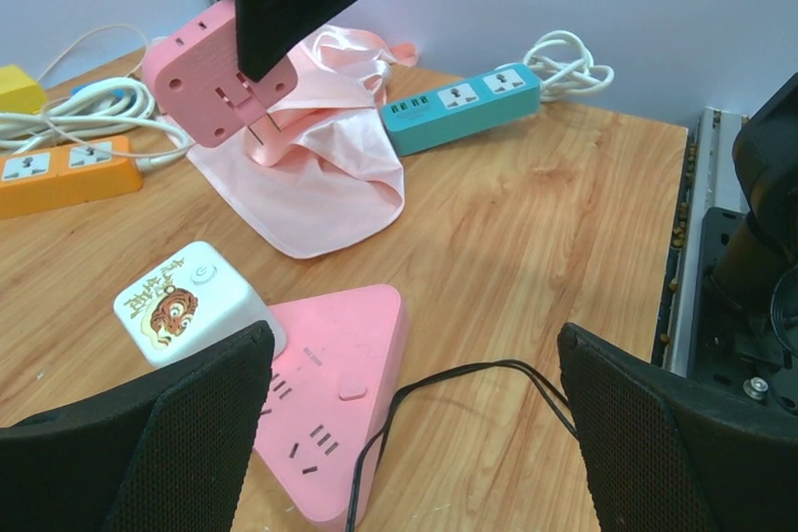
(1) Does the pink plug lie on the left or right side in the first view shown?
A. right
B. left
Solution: B
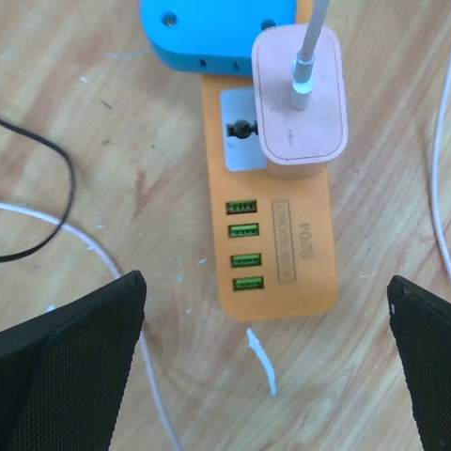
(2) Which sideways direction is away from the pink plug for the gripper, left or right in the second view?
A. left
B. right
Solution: A
